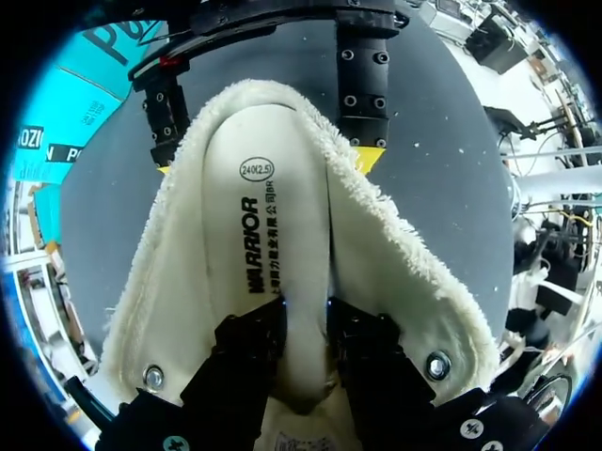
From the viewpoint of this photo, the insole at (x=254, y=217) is 0.094 m away.
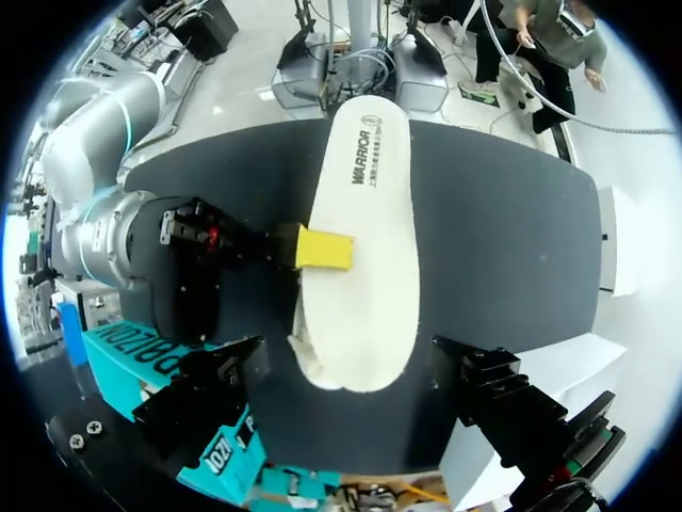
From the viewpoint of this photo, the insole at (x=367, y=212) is 0.159 m away.
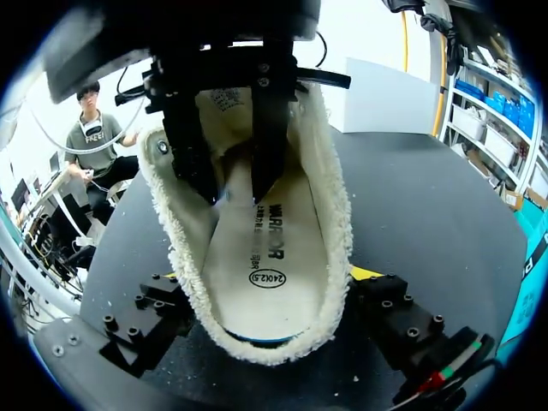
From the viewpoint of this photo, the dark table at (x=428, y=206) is 0.148 m away.
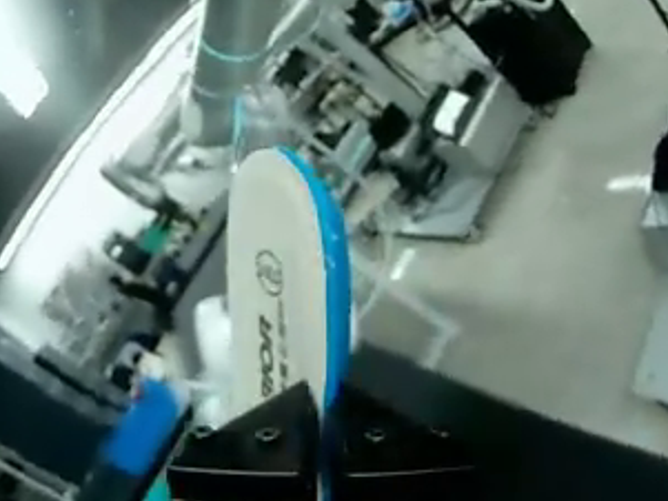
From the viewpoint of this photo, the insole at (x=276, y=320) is 0.124 m away.
